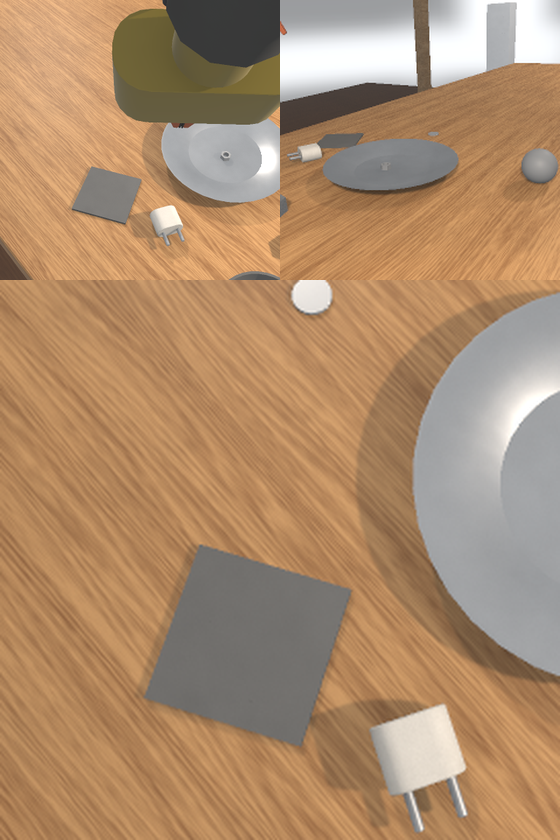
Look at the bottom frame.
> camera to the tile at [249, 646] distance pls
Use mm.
About 314 millimetres
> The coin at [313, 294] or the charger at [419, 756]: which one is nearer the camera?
The charger
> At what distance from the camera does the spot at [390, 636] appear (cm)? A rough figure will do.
About 31 centimetres
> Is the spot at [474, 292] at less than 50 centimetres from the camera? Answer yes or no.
Yes
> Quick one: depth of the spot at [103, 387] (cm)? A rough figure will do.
About 36 centimetres
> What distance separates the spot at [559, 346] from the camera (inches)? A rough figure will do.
About 12 inches
